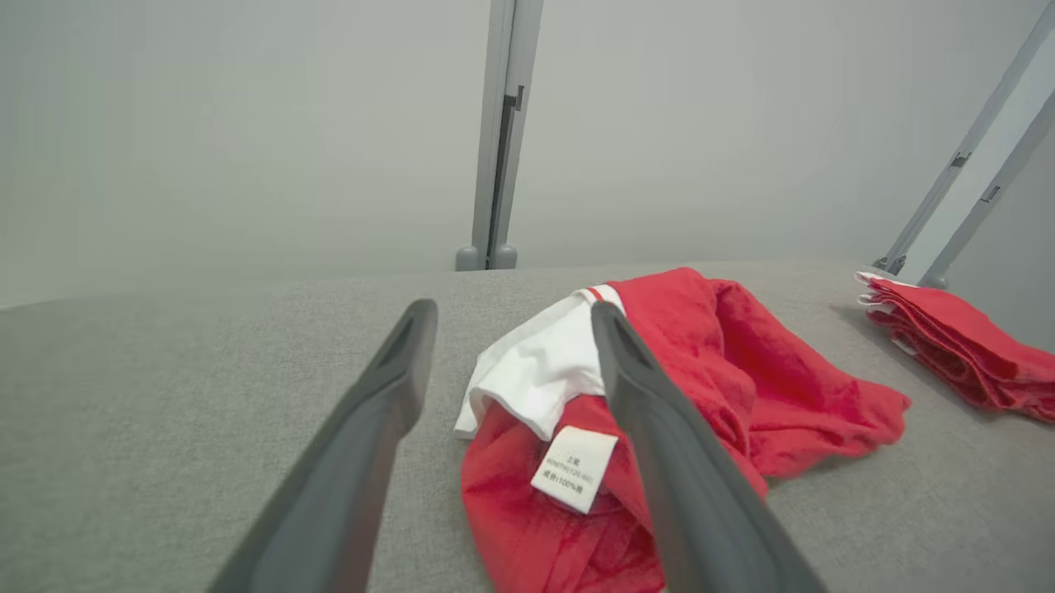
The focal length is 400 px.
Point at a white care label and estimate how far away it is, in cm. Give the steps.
Location: (569, 474)
Edges: (558, 499), (592, 431)
Size in pixels = sqrt((592 - 558)**2 + (499 - 431)**2) = 76 px
True size ~ 2.9 cm
Distance = focal length * true size / size in pixels = 400 * 2.9 / 76 = 15.3 cm
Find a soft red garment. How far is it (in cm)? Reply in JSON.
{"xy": [789, 410], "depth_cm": 25.0}
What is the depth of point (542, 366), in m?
0.184
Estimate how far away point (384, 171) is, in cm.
58.8
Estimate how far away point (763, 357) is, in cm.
25.6
